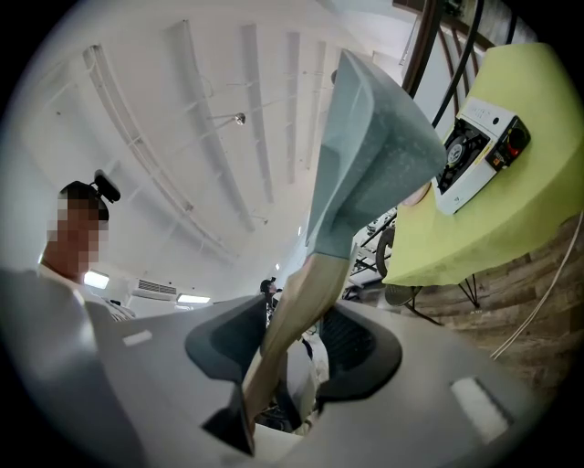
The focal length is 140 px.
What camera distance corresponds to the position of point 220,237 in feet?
12.369

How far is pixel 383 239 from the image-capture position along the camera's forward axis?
105.0cm

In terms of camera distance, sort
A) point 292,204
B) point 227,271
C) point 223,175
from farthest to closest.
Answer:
point 292,204 > point 227,271 > point 223,175

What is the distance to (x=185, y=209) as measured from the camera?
2.272m

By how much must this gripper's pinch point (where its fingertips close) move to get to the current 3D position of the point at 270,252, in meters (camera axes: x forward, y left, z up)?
(5.081, 0.910, -0.902)

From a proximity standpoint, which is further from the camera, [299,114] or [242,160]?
[299,114]

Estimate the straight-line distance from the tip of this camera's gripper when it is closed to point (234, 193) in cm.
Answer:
396.7

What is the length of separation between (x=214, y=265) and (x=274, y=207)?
134.10 inches

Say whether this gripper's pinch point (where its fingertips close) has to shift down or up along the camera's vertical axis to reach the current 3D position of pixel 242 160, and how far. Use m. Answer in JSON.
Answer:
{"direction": "up", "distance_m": 1.917}

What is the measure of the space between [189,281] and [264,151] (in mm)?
4317

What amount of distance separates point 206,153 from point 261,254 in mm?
3806

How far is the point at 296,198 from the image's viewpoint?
20.936 ft

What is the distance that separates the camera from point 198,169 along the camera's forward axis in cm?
233.7

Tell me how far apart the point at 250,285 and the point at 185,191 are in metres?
3.710

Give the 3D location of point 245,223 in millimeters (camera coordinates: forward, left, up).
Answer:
(4838, 1763, 160)

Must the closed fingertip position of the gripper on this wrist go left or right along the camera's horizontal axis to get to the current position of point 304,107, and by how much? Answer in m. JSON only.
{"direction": "right", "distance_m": 0.372}

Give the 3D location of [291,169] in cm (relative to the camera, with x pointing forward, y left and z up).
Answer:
(591.5, 13.0, 262.2)

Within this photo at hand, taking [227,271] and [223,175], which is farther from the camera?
[227,271]

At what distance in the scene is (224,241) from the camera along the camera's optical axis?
157.93 inches

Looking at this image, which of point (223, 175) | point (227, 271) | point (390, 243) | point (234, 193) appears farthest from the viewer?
point (227, 271)

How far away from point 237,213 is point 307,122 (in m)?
4.571

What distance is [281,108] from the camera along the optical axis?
11.440 feet

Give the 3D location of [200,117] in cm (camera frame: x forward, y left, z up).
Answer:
(179.2, 170.4, 199.8)

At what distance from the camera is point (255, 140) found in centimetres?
353.4

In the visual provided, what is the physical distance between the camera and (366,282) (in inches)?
85.80

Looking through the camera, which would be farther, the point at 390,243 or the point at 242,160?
the point at 242,160

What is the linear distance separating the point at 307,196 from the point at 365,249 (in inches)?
215.57
